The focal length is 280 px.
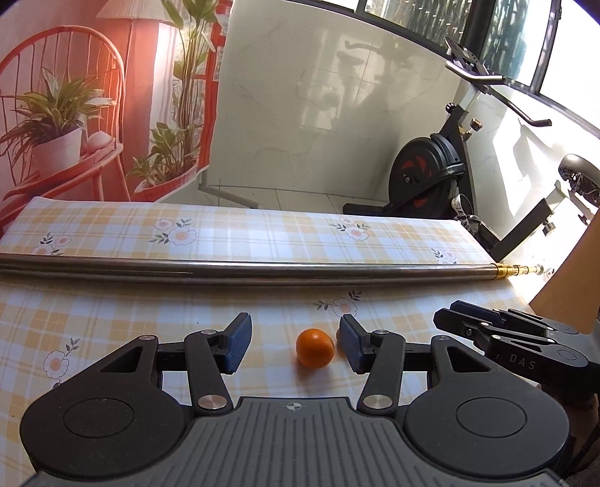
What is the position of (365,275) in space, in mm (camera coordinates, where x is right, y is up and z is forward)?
(88, -27, 342)

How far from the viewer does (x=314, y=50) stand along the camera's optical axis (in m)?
1.025

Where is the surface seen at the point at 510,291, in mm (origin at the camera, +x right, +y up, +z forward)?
(416, -72, 421)

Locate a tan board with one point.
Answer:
[570, 285]

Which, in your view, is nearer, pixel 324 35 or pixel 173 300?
pixel 173 300

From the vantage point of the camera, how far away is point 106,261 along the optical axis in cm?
25.6

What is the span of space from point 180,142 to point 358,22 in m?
0.982

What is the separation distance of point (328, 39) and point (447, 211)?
0.937m

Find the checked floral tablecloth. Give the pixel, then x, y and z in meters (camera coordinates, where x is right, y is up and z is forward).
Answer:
(150, 307), at (-0.150, -0.056, 0.261)

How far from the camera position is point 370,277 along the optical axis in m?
0.345

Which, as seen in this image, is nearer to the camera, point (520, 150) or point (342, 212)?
point (520, 150)

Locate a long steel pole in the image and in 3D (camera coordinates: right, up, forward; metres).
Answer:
(263, 272), at (-0.035, -0.020, 0.304)

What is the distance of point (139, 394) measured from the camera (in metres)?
0.056

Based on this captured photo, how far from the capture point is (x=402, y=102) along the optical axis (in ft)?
4.186

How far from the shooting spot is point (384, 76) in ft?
3.820

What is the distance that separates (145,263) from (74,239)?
150 millimetres

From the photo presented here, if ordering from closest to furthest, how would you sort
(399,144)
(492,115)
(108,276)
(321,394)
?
1. (321,394)
2. (108,276)
3. (492,115)
4. (399,144)

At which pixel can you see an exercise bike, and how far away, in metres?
(431,176), 1.086 metres

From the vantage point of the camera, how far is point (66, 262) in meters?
0.239

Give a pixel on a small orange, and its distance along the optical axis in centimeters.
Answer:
(315,347), 24.0 centimeters

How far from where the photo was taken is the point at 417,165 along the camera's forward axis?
1.199 metres

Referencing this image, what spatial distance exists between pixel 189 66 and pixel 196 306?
0.834m
